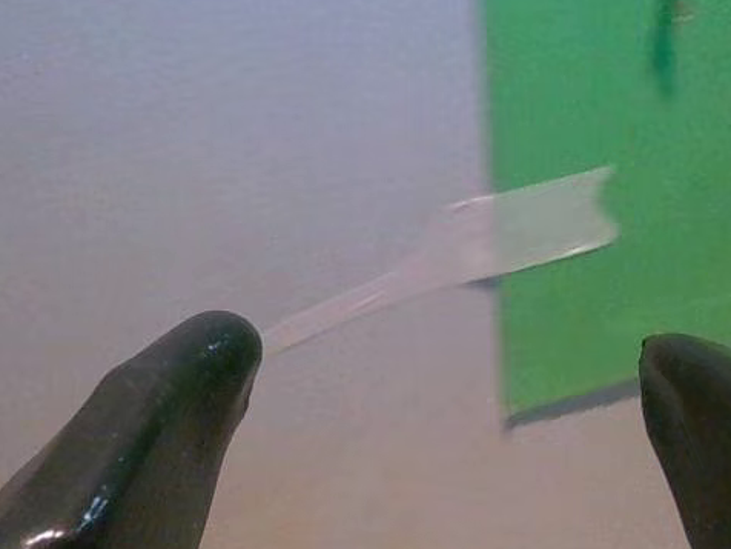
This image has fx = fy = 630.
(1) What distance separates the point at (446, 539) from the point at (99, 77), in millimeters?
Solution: 334
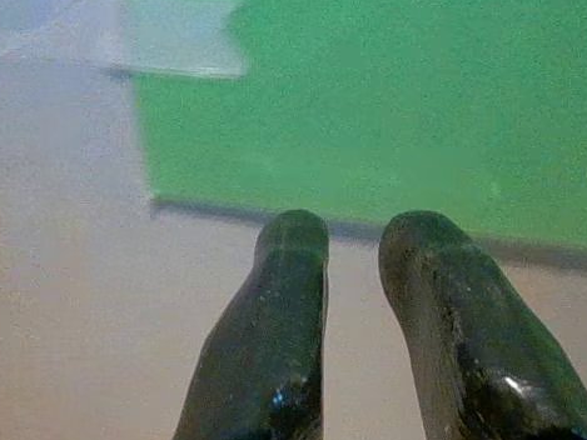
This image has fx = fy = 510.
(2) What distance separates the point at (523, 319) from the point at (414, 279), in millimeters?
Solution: 19
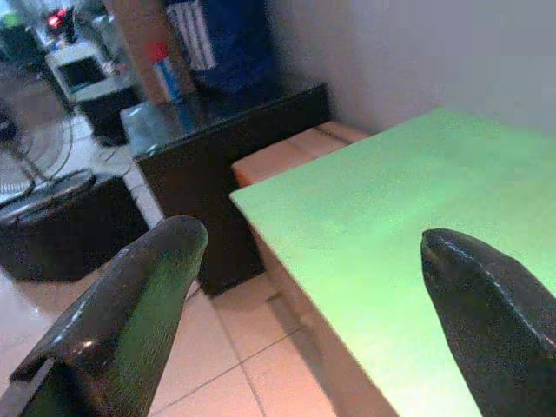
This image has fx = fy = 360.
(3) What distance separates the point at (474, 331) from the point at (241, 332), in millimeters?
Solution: 941
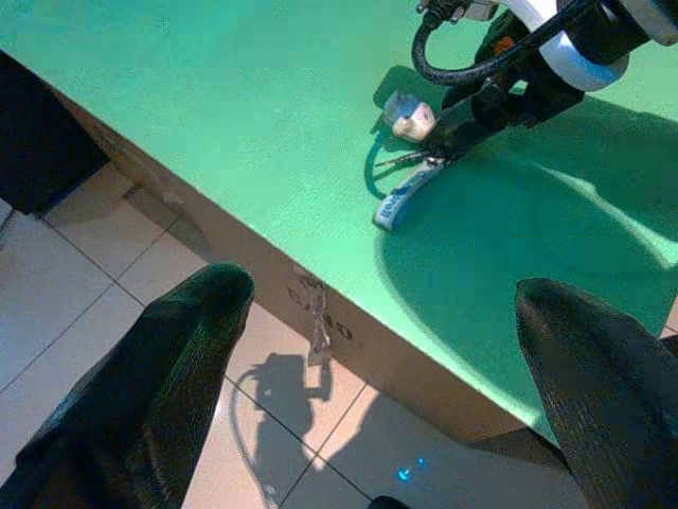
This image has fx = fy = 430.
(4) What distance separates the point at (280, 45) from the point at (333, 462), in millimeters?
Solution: 621
